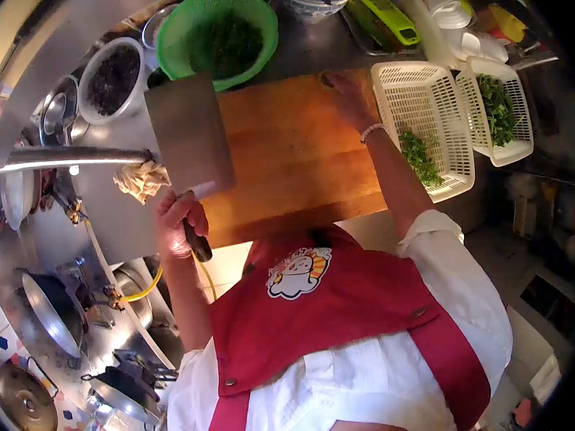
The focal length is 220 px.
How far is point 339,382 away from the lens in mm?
134

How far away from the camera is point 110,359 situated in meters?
0.781

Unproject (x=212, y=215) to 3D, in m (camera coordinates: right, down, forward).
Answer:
(-0.171, 0.000, 0.486)

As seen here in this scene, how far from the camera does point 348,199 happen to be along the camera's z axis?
1.587 ft

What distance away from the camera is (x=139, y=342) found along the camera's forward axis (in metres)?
0.721

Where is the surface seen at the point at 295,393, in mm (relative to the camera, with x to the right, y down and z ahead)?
(11, 152, 143)

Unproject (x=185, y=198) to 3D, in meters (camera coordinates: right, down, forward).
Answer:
(-0.149, -0.025, 0.298)

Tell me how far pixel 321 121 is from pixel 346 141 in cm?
7.0

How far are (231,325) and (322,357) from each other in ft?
0.431

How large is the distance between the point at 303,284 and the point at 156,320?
3.398 feet

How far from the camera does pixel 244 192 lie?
1.582 feet

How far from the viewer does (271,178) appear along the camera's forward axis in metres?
0.478

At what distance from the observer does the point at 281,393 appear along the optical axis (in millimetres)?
138

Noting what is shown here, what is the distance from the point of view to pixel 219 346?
0.212m

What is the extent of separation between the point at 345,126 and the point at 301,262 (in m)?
0.330

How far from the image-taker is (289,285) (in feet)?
0.851
